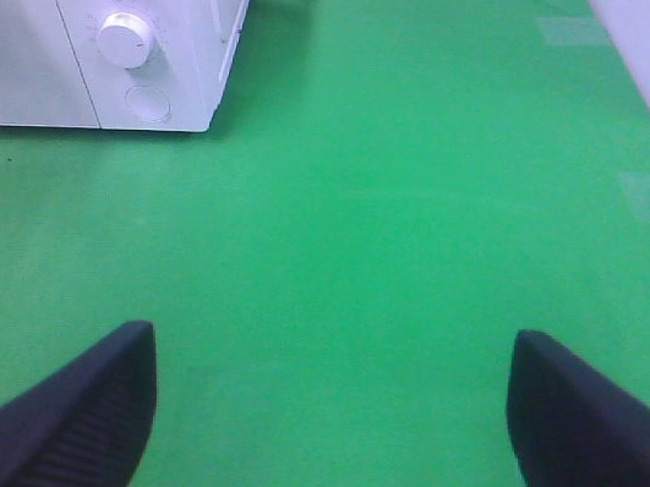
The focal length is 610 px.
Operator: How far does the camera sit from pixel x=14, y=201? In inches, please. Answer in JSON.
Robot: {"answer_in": 19.2}
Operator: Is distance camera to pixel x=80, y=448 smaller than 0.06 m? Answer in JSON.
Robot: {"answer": false}
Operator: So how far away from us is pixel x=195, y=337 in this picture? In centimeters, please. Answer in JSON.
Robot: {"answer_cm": 41.0}
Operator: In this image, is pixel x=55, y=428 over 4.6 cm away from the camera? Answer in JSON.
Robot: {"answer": true}
